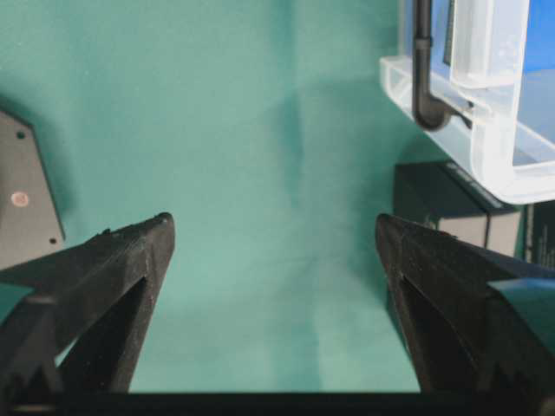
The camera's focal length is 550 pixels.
How far does the surface at (512, 300) lie from the point of view of this shot in cm? Digits only.
9.4

Depth of the surface at (210, 116) from the viewer in cm? Digits only.
38.7

What is the direct line distance between the surface at (480, 63) and the surface at (471, 265) in cm? Digits only.
14.2

what depth is the surface at (363, 145) at
I need it in cm. Digits only.
41.5

Depth-wise, how much farther is the surface at (480, 63) than the surface at (471, 265) in cm? Digits only.
11.5

Could you estimate how far the surface at (268, 217) is from the camera in cm? Digits only.
42.9

Calculate the distance from the surface at (512, 300) to the surface at (525, 386). I need it in cm. Digits only.
1.4

Say the depth of the surface at (525, 386). I need it in cm. Digits only.
8.7

